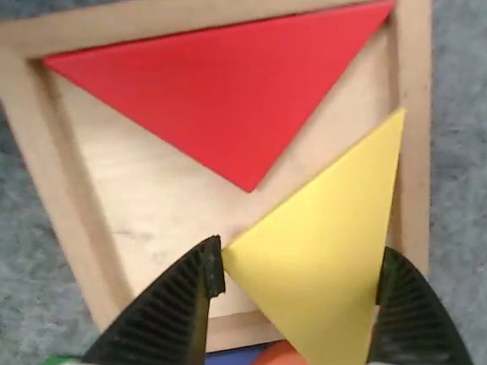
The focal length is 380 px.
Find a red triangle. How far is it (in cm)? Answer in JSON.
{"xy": [229, 92], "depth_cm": 11.8}
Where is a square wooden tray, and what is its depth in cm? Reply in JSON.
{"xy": [414, 117], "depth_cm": 13.1}
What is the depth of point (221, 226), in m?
0.140
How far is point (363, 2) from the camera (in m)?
0.114
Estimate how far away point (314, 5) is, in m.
0.112
